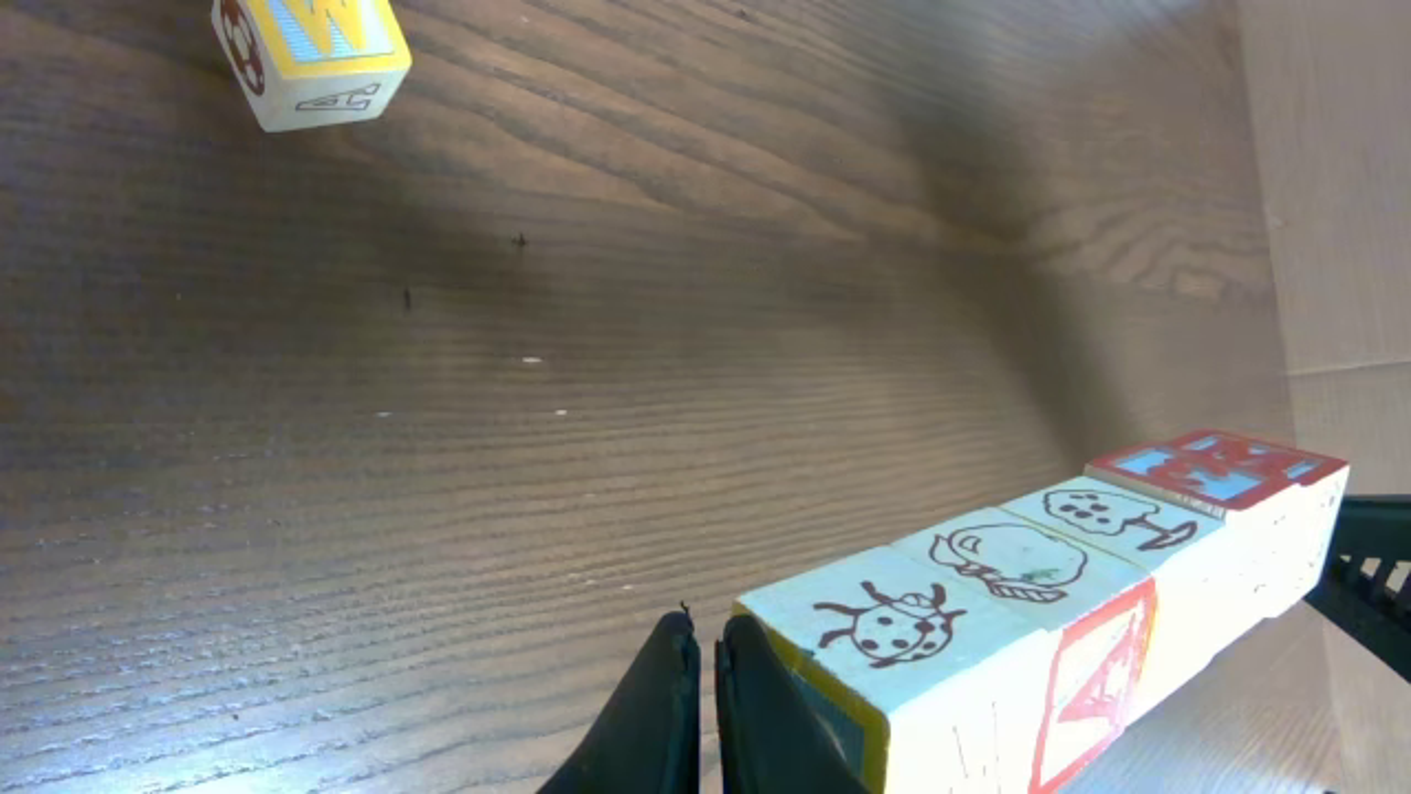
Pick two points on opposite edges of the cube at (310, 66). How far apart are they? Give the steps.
Physical size ≈ 4.2 cm
Endpoints: (232, 66), (408, 66)
Apparent size = 408 - 232 = 176 px
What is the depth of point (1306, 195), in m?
0.732
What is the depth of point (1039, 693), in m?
0.093
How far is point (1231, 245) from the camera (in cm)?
66.4
